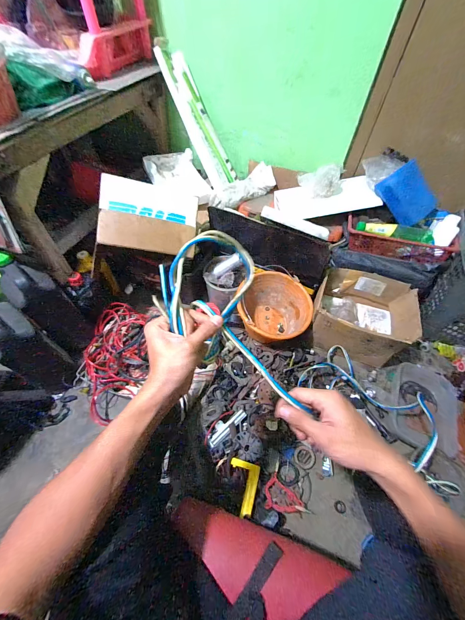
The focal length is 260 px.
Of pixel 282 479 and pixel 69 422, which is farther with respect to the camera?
pixel 69 422

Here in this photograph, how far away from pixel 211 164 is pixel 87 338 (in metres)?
0.776

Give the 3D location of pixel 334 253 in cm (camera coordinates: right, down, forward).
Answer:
(36.0, -19.9, 91.3)

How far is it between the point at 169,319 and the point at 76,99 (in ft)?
2.450

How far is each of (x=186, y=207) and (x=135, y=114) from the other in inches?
17.08

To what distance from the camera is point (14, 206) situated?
625mm

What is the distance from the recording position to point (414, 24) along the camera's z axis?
686 mm

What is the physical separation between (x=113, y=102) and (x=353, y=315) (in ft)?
3.457

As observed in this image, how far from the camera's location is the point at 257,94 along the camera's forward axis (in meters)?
0.856

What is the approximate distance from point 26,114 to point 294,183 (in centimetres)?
81.3

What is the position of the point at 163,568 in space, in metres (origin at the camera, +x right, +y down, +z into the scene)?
(-0.107, 0.403, 0.403)

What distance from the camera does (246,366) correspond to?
0.850 meters

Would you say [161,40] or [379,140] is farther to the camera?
[379,140]

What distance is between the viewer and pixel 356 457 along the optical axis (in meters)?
0.282

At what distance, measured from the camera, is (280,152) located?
3.106 ft

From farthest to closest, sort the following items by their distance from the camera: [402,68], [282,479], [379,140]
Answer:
[379,140]
[402,68]
[282,479]

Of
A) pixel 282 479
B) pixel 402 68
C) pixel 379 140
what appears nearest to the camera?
pixel 282 479

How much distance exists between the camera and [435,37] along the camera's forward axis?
69.6 cm

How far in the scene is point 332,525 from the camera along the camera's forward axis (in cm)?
65.0

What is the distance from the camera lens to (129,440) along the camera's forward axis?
29.8cm

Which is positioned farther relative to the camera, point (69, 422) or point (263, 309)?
point (263, 309)

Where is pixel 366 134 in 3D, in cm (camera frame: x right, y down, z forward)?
(46.6, -60.8, 89.8)

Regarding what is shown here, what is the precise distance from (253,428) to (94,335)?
2.026 feet
